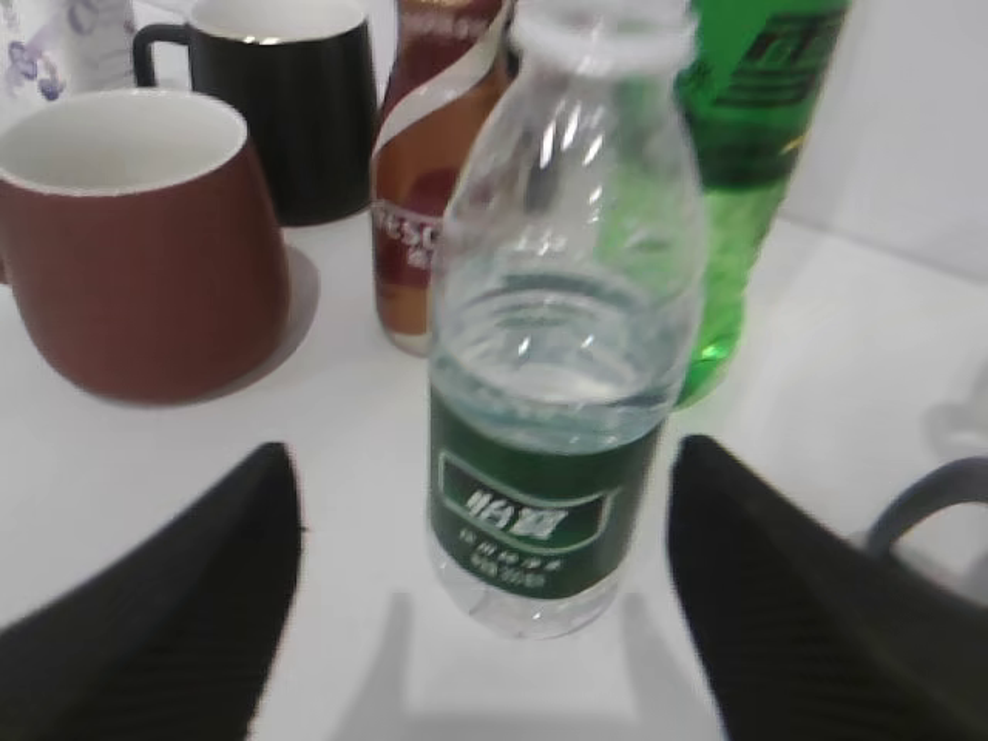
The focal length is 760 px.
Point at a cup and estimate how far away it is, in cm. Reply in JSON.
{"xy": [142, 250], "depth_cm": 22.6}
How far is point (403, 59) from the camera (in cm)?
24.4
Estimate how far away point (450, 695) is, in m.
0.18
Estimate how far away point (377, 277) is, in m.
0.28
